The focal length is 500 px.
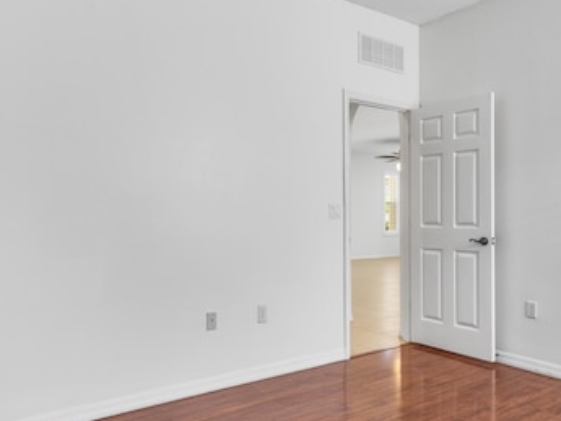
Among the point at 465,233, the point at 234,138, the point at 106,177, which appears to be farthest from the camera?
the point at 465,233

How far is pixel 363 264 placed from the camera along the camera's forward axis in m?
10.9

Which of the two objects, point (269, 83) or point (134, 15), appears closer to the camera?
point (134, 15)

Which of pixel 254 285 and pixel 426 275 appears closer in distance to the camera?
pixel 254 285

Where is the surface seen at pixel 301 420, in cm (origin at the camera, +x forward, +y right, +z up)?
(306, 13, -121)

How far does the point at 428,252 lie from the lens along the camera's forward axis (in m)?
4.60

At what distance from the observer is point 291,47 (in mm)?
3862

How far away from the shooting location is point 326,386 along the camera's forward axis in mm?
3626

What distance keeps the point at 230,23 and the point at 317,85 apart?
89 centimetres

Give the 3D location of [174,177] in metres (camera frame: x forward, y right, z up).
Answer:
(3.31, -0.69, 0.22)

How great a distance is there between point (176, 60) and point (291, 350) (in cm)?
228

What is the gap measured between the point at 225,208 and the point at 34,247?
122 centimetres

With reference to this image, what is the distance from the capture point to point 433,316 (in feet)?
15.0

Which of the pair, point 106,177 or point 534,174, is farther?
point 534,174

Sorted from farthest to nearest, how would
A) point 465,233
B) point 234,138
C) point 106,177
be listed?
point 465,233, point 234,138, point 106,177

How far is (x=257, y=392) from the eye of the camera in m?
3.50

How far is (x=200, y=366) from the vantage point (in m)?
3.47

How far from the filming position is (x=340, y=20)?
13.6 ft

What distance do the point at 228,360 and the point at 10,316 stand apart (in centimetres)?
144

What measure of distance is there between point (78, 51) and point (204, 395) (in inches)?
91.1

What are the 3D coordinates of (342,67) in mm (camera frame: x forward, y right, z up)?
(4185, 530, 1223)

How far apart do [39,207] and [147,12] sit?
139 cm

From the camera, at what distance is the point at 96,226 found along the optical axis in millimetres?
3017
